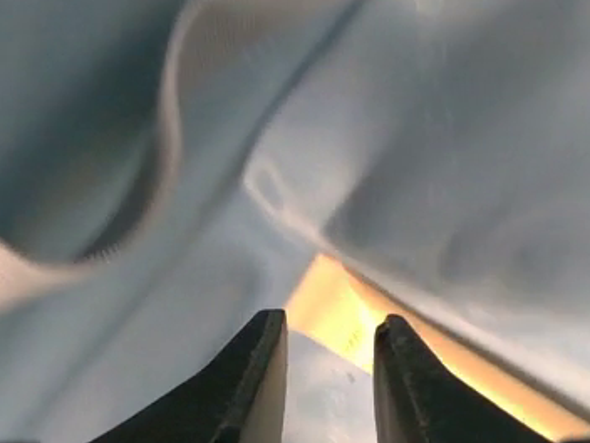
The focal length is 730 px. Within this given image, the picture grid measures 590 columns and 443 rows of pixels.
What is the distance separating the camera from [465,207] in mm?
149

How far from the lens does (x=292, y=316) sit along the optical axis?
0.644 feet

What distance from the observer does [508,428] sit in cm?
8.4

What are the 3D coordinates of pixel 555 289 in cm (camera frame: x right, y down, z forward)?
(5.6, 1.5, 15.2)

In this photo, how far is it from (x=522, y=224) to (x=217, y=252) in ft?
0.23

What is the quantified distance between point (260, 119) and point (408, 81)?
0.099ft

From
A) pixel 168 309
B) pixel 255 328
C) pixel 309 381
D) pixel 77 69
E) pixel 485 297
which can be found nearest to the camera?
pixel 77 69

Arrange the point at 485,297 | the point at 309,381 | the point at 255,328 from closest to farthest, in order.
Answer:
the point at 255,328 < the point at 485,297 < the point at 309,381

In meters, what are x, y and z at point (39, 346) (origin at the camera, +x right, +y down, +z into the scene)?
(-0.047, 0.023, 0.137)

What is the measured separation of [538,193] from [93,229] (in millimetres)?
90

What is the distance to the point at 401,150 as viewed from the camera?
0.482ft

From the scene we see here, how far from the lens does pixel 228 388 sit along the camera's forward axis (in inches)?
3.95

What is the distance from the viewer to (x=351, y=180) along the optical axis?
0.15 metres

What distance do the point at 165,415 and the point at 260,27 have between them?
5.8cm

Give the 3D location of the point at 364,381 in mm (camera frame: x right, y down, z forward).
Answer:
(20, 46, 208)

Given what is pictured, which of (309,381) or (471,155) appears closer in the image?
(471,155)

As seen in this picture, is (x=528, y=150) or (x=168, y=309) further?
(x=168, y=309)

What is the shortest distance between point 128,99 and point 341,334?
0.11 meters

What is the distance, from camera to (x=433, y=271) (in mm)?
159

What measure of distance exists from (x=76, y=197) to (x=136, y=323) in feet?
0.27

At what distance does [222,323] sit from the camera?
19.1 centimetres

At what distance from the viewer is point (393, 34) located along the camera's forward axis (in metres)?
0.14

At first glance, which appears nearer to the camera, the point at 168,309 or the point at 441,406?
the point at 441,406
